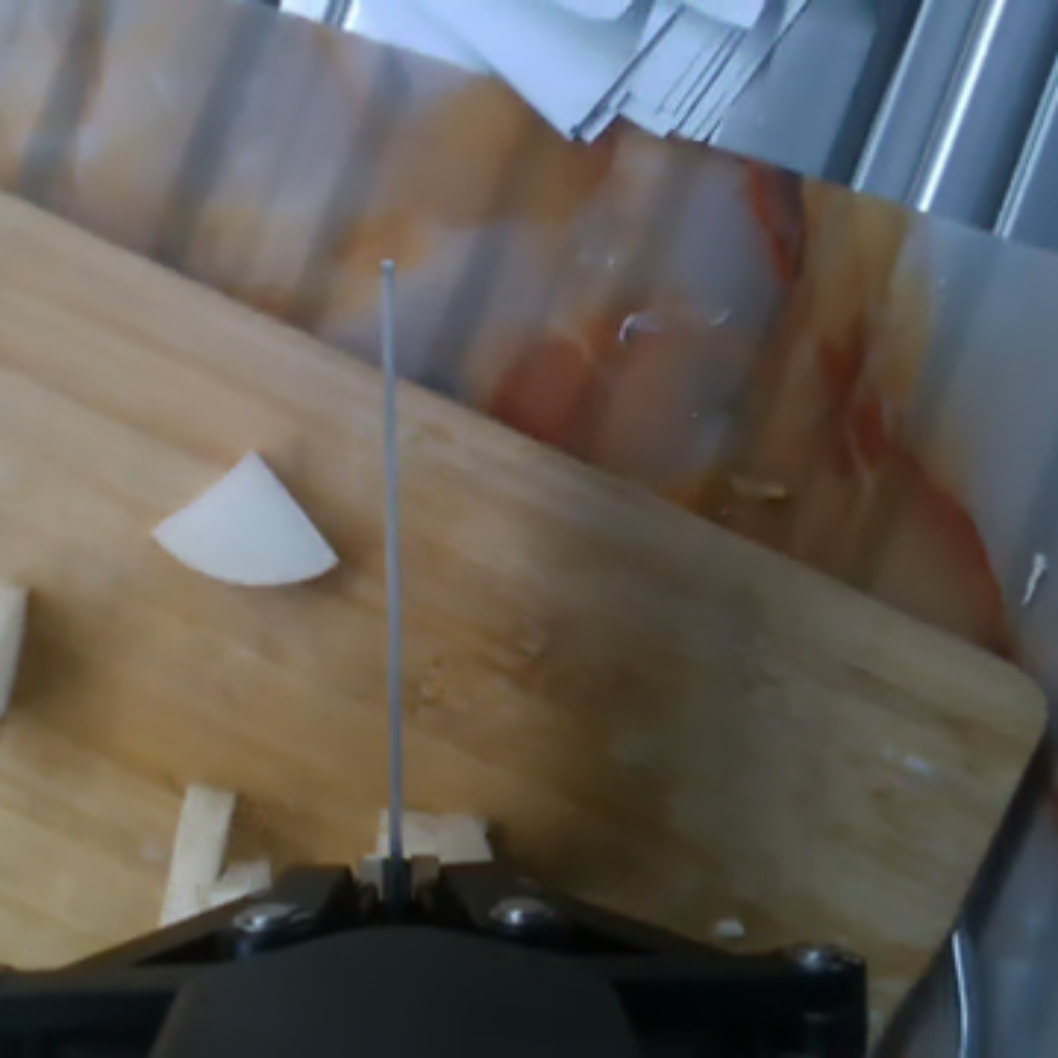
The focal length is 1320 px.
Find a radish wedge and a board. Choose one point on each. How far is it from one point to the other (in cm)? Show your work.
Radish wedge: at (245, 539), depth ≈ 32.4 cm
Board: at (736, 750), depth ≈ 32.6 cm
Difference across the image ≈ 13.1 cm
Depth difference = 32.6 - 32.4 = 0.2 cm
Total distance = √(difference across the image² + depth difference²) = √(13.1² + 0.2²) = 13.1 cm
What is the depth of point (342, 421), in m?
0.332
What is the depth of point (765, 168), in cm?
34.9
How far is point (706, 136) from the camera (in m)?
0.350
